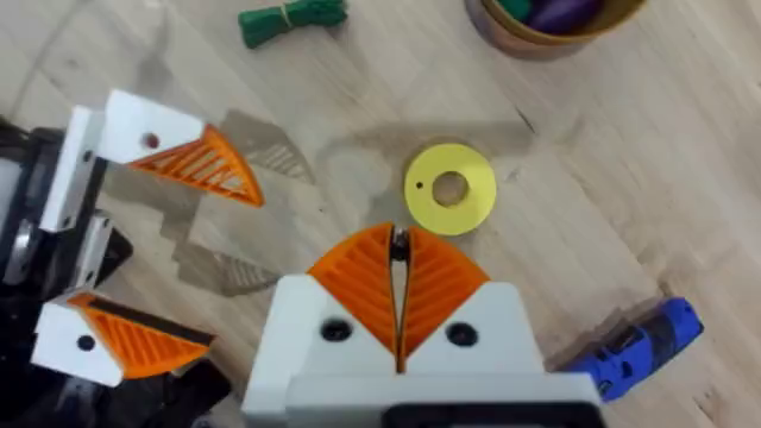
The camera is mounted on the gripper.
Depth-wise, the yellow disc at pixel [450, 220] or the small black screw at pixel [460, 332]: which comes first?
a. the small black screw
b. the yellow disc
a
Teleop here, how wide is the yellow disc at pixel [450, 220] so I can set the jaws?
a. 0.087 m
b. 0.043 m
a
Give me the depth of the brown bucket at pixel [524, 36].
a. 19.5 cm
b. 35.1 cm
b
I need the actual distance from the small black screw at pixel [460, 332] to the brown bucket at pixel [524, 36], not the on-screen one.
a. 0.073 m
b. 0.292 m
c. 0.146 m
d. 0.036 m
b
